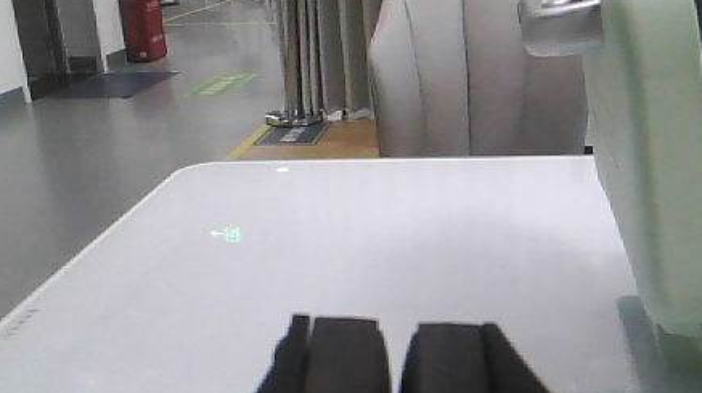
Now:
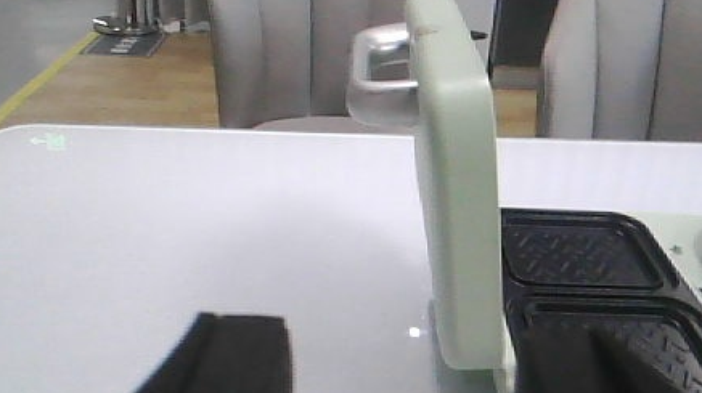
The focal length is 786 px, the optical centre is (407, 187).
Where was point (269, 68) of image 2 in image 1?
[427, 127]
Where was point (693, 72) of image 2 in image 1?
out of view
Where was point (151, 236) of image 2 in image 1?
[324, 248]
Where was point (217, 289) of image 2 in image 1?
[390, 290]
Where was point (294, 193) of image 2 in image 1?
[462, 208]
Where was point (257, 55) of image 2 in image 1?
[416, 115]
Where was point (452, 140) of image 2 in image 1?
[648, 36]
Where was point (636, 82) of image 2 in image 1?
out of view
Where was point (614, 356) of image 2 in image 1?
on the gripper
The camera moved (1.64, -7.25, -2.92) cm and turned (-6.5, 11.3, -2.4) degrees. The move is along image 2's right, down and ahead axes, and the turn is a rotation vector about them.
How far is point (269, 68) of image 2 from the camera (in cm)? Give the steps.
Same point in image 1: (427, 127)
Lens distortion: small
With the camera's turn undone = (427, 127) rotated by (6.5, -11.3, 2.4) degrees = (274, 32)
Shift in y = 32 - 68 = -36 px
Pixels from centre = 32 - 187 = -155 px
Depth = (focal length * move down - pixels from centre * move ahead) / shift = (786 * (-7.25) - (-155) * (-2.92)) / (-36) = (-5698.5 - 452.6) / (-36) = -6151.1 / (-36) = 170.9 cm
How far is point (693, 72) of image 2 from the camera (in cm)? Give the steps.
Same point in image 1: out of view, so can't triangulate
Estimated depth: about 142.0 cm
